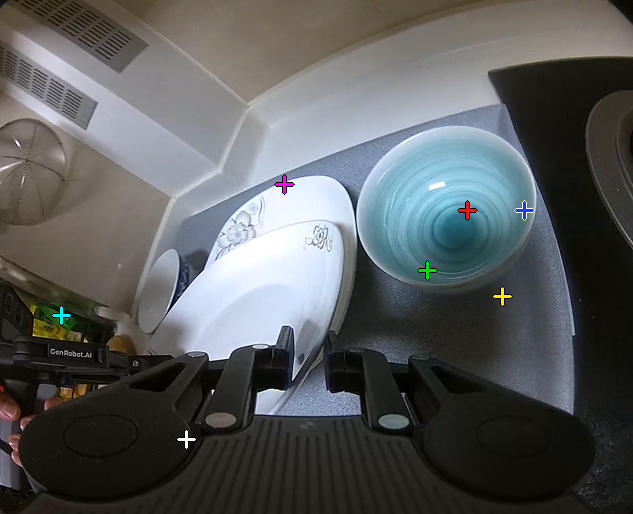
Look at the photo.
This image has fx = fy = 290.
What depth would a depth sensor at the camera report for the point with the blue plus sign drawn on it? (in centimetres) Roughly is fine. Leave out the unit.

14

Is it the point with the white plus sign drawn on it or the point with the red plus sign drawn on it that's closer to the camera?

point with the white plus sign drawn on it

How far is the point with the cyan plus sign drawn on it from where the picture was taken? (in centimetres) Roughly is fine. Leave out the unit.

51

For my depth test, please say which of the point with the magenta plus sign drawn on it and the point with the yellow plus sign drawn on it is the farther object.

point with the magenta plus sign drawn on it

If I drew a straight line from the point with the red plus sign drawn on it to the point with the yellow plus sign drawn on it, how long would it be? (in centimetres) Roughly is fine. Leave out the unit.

7

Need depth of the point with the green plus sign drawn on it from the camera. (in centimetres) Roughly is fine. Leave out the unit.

20

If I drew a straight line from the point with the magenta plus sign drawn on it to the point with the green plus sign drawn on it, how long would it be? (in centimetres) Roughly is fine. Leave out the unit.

18

